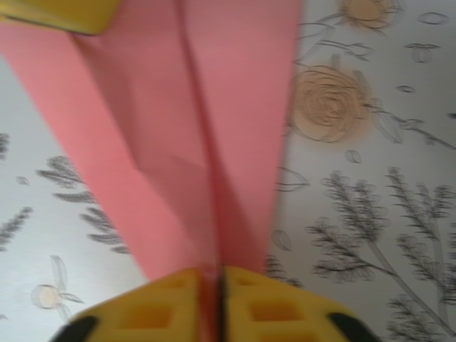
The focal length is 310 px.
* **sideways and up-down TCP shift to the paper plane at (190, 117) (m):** left by 0.006, then up by 0.043
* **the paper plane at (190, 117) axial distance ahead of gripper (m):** 0.028
